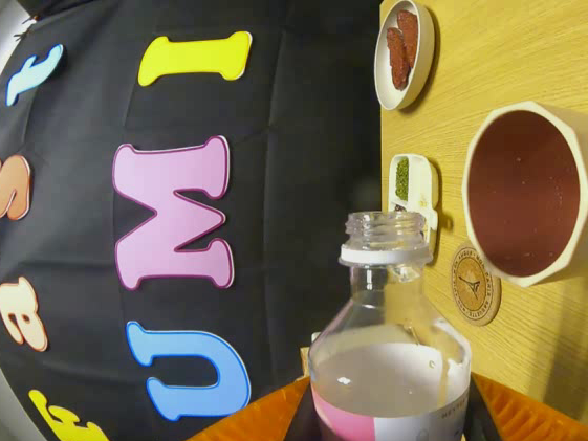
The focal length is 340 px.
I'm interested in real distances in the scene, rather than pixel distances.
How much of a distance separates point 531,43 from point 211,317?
0.786m

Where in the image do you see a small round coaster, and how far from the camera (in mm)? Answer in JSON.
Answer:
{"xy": [477, 288], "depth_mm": 293}

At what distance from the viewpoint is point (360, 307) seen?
11.6 cm

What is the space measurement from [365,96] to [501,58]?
512 mm

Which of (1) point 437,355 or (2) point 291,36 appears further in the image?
(2) point 291,36

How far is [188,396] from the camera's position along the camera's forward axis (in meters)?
0.733

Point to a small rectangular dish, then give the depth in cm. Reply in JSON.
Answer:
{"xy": [413, 190], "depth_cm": 45.0}

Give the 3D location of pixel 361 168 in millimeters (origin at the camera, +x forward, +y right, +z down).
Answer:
(747, 145, -135)

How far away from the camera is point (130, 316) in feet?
2.429

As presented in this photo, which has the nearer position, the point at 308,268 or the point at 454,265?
the point at 454,265

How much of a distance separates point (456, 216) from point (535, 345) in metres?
0.195

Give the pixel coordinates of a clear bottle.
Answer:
(390, 373)

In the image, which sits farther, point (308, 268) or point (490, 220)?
point (308, 268)

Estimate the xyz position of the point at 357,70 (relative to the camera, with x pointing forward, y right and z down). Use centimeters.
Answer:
(75.8, 13.0, -42.1)

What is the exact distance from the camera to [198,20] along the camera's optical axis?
765 millimetres

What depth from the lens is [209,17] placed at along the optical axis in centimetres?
76.5

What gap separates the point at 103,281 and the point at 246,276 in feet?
1.248

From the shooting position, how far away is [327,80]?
2.483ft

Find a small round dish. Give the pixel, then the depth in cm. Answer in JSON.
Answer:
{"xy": [404, 52], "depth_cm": 47.9}

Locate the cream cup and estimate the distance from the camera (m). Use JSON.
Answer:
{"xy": [554, 194], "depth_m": 0.147}

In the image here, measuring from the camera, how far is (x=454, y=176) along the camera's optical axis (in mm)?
363

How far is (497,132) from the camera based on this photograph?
0.426 ft
